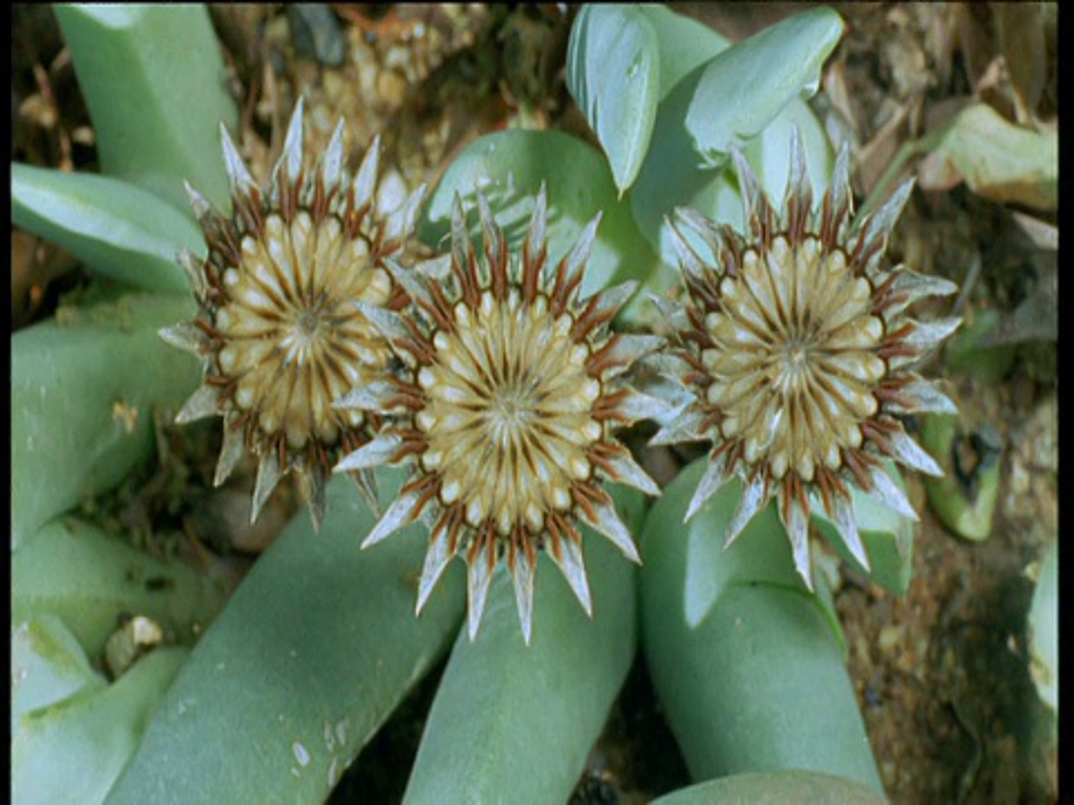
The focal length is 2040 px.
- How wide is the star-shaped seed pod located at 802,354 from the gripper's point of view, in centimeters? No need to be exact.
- 3 centimeters or so.
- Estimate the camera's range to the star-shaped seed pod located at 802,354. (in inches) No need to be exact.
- The depth is 7 inches.
